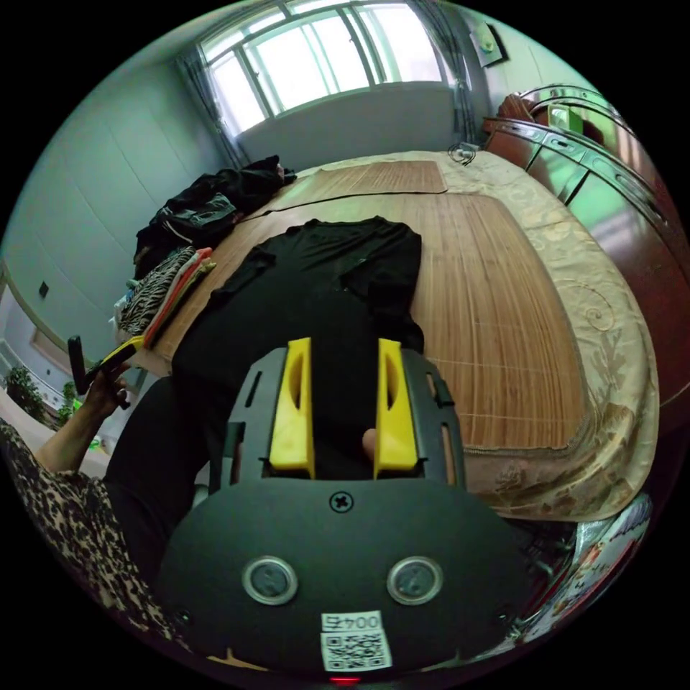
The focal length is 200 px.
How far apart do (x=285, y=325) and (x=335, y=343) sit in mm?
123

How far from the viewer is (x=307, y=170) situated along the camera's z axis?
129.5 centimetres

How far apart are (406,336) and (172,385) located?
0.61m

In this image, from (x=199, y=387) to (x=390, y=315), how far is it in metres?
0.45

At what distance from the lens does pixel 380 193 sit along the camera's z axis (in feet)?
2.20

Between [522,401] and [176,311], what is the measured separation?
1034 mm

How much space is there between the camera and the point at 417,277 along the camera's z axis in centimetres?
39.1

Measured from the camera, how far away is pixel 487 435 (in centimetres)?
20.9

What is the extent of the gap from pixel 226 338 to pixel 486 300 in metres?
0.56

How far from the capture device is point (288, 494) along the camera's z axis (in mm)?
45

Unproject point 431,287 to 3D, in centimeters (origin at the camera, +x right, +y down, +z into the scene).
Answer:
(16.9, -12.5, 36.8)

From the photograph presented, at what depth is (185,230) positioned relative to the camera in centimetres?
77.6

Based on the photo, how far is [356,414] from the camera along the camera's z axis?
0.897 ft

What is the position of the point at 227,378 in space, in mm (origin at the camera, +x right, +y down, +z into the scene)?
(-245, 59, 363)

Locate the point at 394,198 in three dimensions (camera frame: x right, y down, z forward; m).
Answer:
(0.182, -0.575, 0.625)

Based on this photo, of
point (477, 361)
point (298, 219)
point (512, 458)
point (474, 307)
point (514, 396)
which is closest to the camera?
point (512, 458)

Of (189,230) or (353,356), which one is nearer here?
(353,356)

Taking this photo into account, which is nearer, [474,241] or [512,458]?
[512,458]

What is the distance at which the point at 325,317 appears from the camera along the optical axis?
37.5cm

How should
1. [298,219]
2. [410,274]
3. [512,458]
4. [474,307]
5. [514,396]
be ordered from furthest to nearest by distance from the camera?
[298,219], [410,274], [474,307], [514,396], [512,458]

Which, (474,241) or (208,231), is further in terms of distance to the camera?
(208,231)

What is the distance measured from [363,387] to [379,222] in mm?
507

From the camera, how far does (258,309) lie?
1.475 feet
